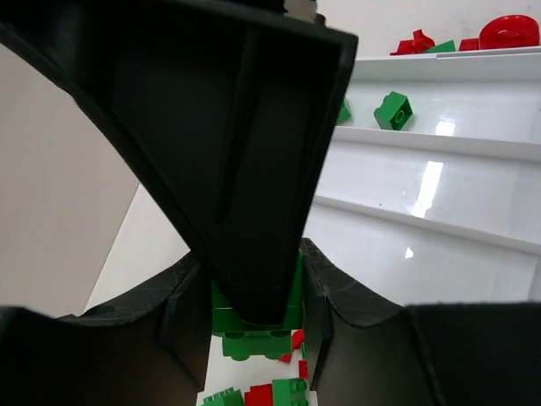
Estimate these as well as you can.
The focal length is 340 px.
farther from camera: pixel column 450, row 178 or pixel column 164, row 400?

Between pixel column 450, row 178 and pixel column 164, row 400, the one lying at greater depth is pixel column 450, row 178.

Please tell me the depth of pixel column 139, row 87 as seen from the camera. Measure in inches.

From where the picture was taken, pixel column 139, row 87 is about 3.3 inches away.

what is distance of pixel column 29, row 36 to the camera
Measure in inches.

Relative to the camera, pixel column 29, row 36 sits at a depth of 2.9 inches.

I'm trying to tell which is farther from the camera, pixel column 322, row 196 or pixel column 141, row 121.

Between pixel column 322, row 196 and pixel column 141, row 121, the greater distance from the camera belongs to pixel column 322, row 196.

